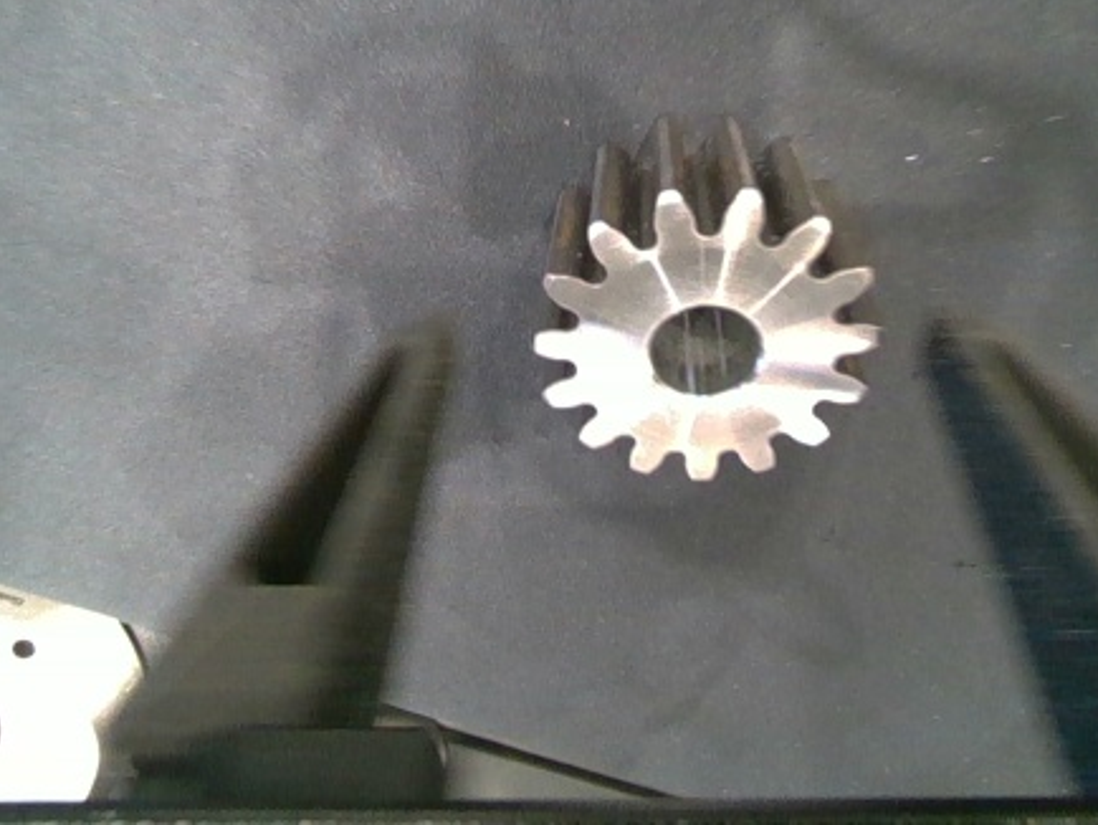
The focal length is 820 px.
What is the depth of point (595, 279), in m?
0.109
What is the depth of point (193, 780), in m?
0.061
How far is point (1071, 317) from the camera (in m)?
0.147
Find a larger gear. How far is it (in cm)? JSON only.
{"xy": [707, 340], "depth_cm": 11.7}
